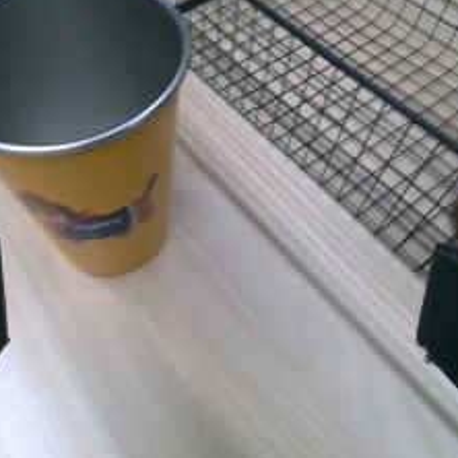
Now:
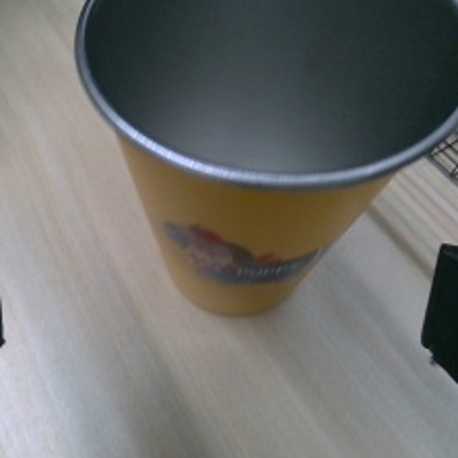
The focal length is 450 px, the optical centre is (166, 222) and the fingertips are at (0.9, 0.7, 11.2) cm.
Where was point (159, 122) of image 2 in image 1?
[10, 126]
